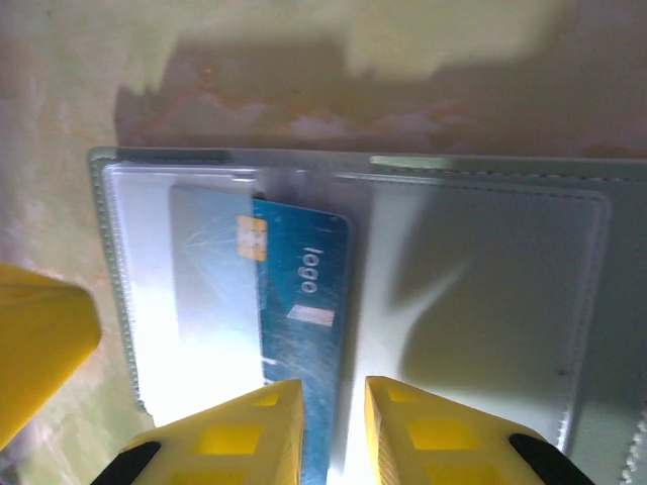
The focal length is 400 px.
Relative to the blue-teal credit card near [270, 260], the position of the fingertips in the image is lower.
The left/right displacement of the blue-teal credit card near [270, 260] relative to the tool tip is 15 mm to the left.
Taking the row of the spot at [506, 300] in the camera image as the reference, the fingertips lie below it.
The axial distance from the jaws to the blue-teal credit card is 16 mm.
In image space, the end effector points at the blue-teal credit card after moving up.
